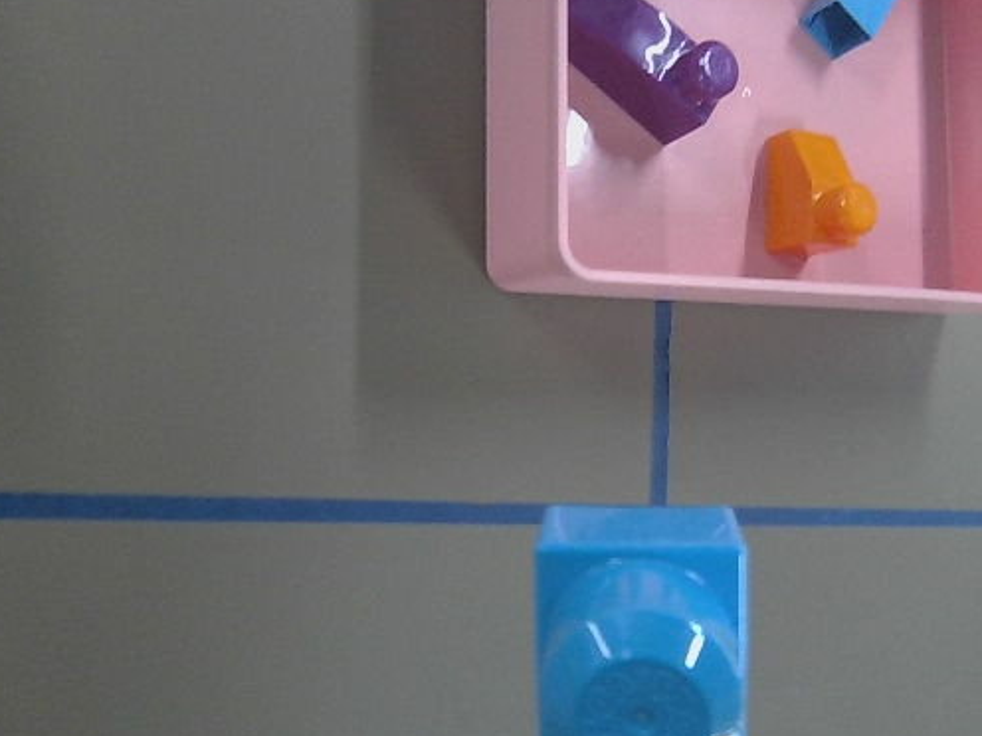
Question: How wide do my fingers need to spread to hold the orange block @ x=822, y=210?
Answer: 0.055 meters

